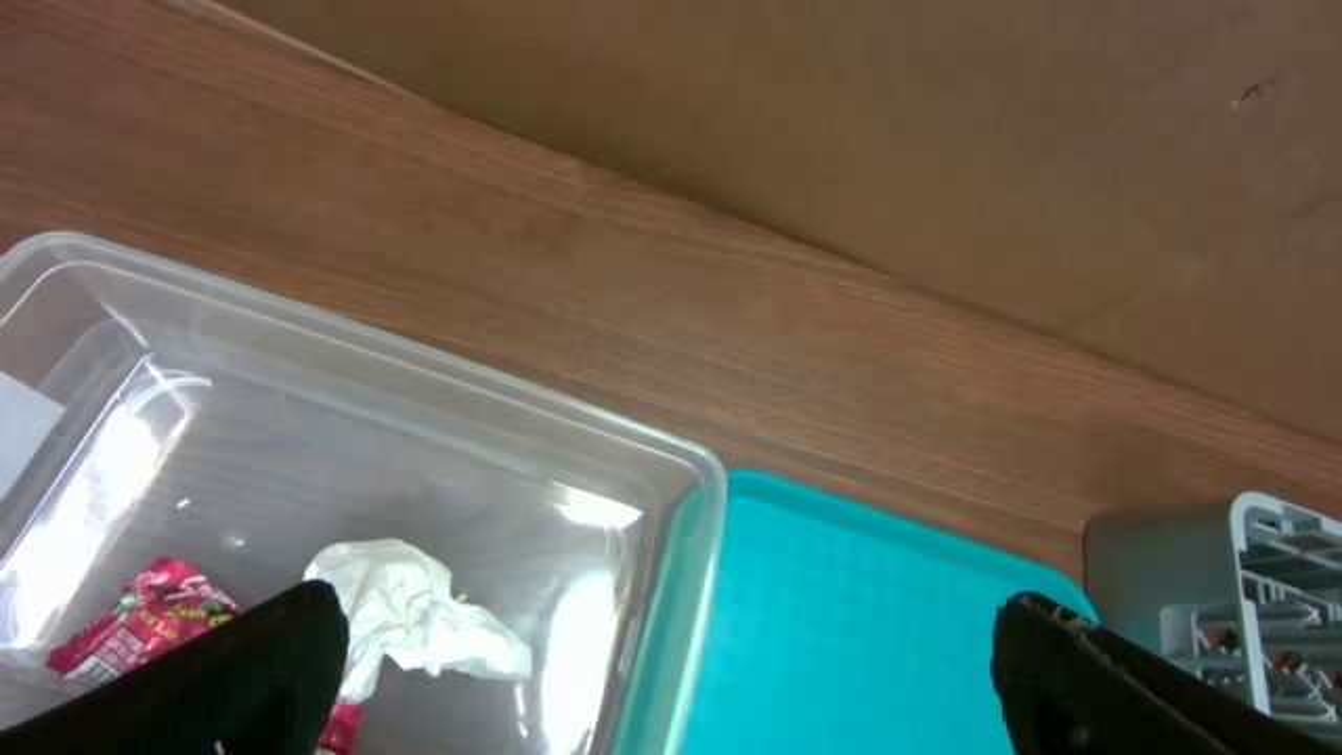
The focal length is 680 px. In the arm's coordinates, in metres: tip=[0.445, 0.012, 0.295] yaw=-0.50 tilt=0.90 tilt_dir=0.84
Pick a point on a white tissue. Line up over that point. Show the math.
White tissue: at (435, 632)
Going straight down, the gripper lands at: (511, 657)
Gap right in the picture ≈ -0.037 m
Gap up in the picture ≈ 0.009 m
Picture right, in the arm's axes = (cos(yaw), sin(yaw)) = (cos(-0.50), sin(-0.50)) = (0.878, -0.479)
Picture up, in the arm's axes = (-sin(yaw), cos(yaw)) = (0.479, 0.878)
Move = gap right · picture right + gap up · picture up = -0.037 · (0.878, -0.479) + 0.009 · (0.479, 0.878) = (-0.028, 0.026) m
Goal = tip + move = (0.445, 0.012) + (-0.028, 0.026) = (0.417, 0.038) m
Distance to move = √((-0.028)² + 0.026²) = 0.038 m
Already lined up (within 0.02 m)? 0.038 ≥ 0.02, so no
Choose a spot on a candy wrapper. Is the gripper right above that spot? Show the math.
Candy wrapper: at (175, 607)
Going straight down, the gripper lands at: (511, 657)
Gap right in the picture ≈ -0.152 m
Gap up in the picture ≈ 0.017 m
Picture right, in the arm's axes = (cos(yaw), sin(yaw)) = (cos(-0.50), sin(-0.50)) = (0.878, -0.479)
Picture up, in the arm's axes = (-sin(yaw), cos(yaw)) = (0.479, 0.878)
Move = gap right · picture right + gap up · picture up = -0.152 · (0.878, -0.479) + 0.017 · (0.479, 0.878) = (-0.125, 0.088) m
Goal = tip + move = (0.445, 0.012) + (-0.125, 0.088) = (0.320, 0.100) m
Distance to move = √((-0.125)² + 0.088²) = 0.153 m
Lined up (within 0.02 m)? 0.153 ≥ 0.02, so no
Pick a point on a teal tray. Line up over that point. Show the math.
Teal tray: at (860, 598)
Going straight down, the gripper lands at: (511, 657)
Gap right in the picture ≈ 0.213 m
Gap up in the picture ≈ 0.039 m
Picture right, in the arm's axes = (cos(yaw), sin(yaw)) = (cos(-0.50), sin(-0.50)) = (0.878, -0.479)
Picture up, in the arm's axes = (-sin(yaw), cos(yaw)) = (0.479, 0.878)
Move = gap right · picture right + gap up · picture up = 0.213 · (0.878, -0.479) + 0.039 · (0.479, 0.878) = (0.206, -0.068) m
Goal = tip + move = (0.445, 0.012) + (0.206, -0.068) = (0.651, -0.056) m
Distance to move = √(0.206² + (-0.068)²) = 0.217 m
Already lined up (within 0.02 m)? 0.217 ≥ 0.02, so no
